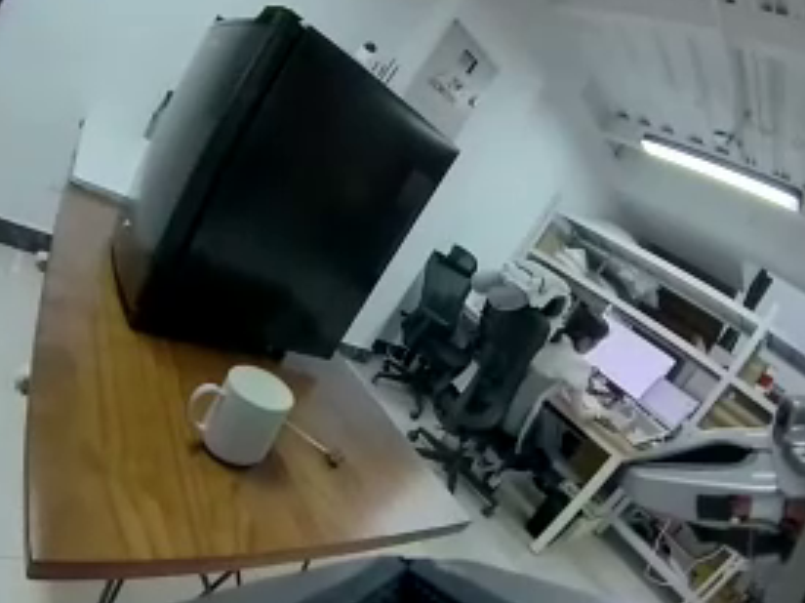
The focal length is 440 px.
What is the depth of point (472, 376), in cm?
206.9
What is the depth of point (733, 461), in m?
0.27
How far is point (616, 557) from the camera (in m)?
2.63
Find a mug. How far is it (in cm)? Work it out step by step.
Pixel: (244, 417)
Edge pixels: (223, 379), (268, 455)
Apparent span = sqrt((268 - 223)^2 + (455 - 379)^2) = 88 px
Actual span ≈ 10.1 cm
Depth = focal length * actual span / apparent span = 440 * 10.1 / 88 = 50.5 cm
